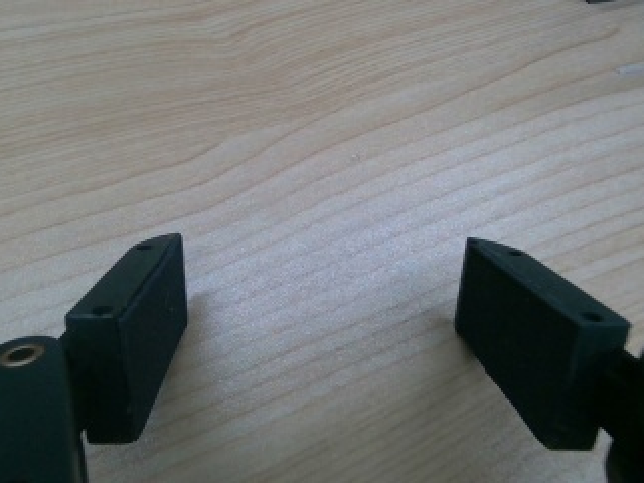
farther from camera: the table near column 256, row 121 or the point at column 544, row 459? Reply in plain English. The more distant is the table near column 256, row 121.
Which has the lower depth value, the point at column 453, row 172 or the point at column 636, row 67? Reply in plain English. The point at column 453, row 172 is in front.
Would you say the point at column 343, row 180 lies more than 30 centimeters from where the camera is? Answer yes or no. no
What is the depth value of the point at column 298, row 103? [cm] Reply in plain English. Maybe 14.6 centimeters.
